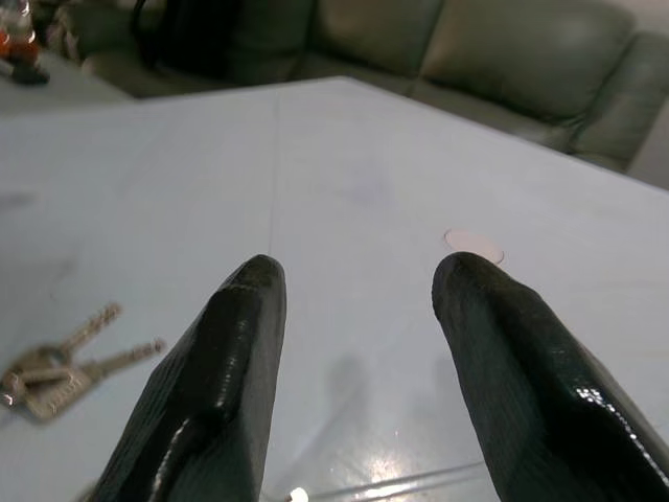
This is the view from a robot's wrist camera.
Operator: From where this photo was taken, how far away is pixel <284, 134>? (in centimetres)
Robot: 46.3
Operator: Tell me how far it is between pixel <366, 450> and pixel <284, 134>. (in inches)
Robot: 14.2
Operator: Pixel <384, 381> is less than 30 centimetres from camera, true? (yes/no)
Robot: yes
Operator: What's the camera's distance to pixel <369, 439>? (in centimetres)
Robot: 17.7
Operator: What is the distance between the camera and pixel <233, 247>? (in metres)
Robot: 0.270
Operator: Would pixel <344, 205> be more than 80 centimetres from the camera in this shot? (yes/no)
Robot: no
